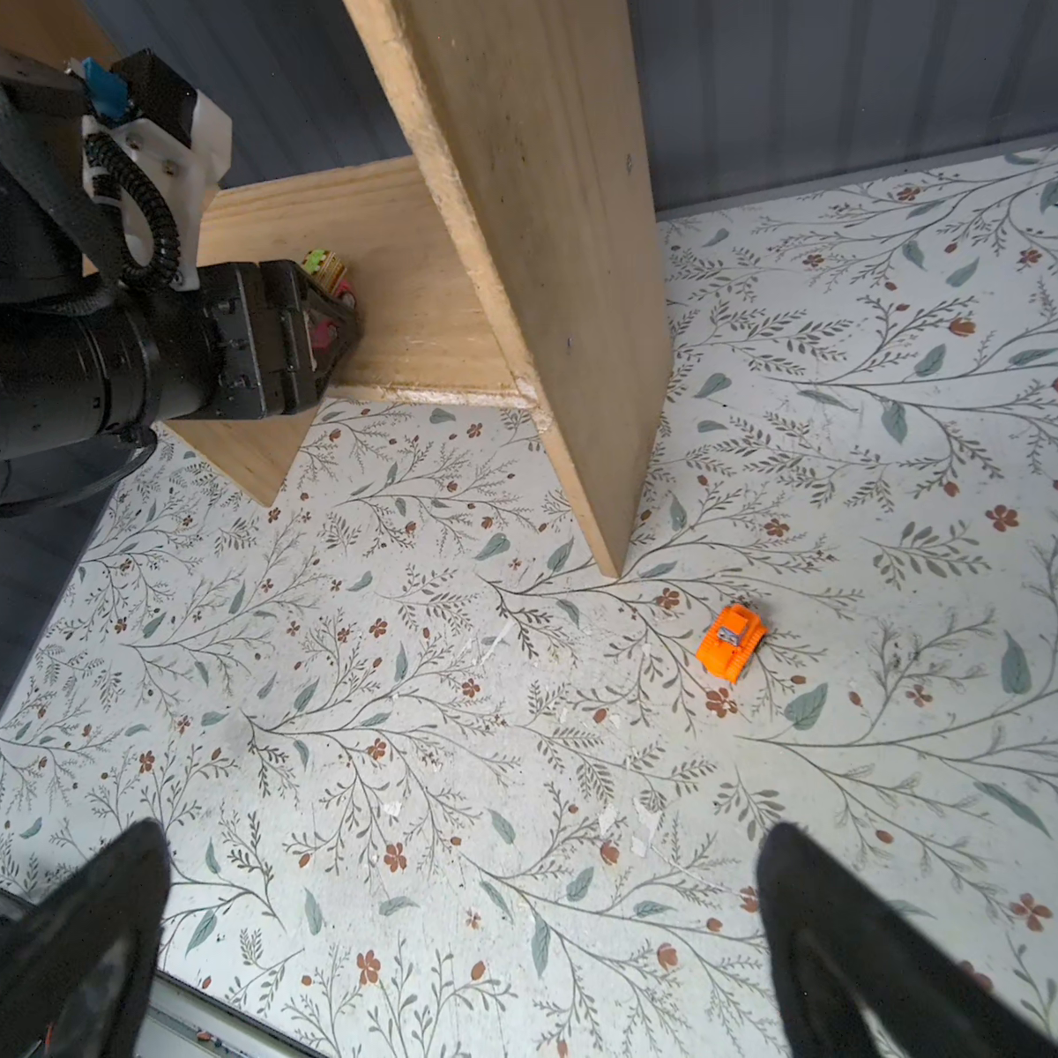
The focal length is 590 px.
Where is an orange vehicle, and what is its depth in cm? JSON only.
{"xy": [738, 629], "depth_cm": 37.7}
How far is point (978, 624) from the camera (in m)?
0.358
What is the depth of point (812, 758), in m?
0.360
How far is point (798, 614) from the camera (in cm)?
39.9
